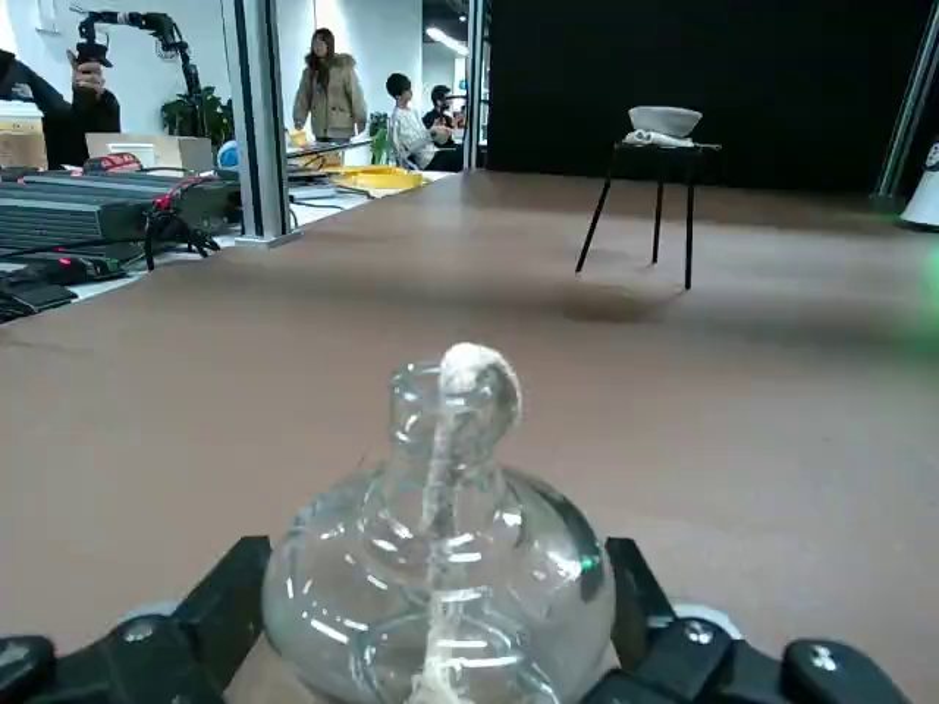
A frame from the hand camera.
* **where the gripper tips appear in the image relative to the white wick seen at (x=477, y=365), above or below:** Below.
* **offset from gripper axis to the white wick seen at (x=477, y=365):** Right: 0.01 m / up: 0.05 m.
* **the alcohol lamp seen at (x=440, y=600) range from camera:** 0.10 m.
